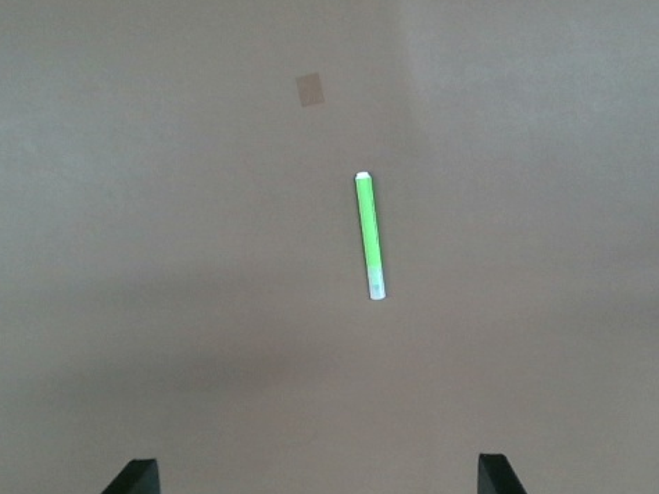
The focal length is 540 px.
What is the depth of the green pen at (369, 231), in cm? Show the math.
Real size ≈ 13.4 cm
Endpoints: (362, 172), (378, 299)
Apparent size = √((378 - 362)² + (299 - 172)²) = 128 px
Depth = focal length × real size / apparent size = 540 × 13.4 / 128 = 56.5 cm
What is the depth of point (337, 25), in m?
0.528
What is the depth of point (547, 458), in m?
0.603
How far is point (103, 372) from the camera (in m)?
0.595
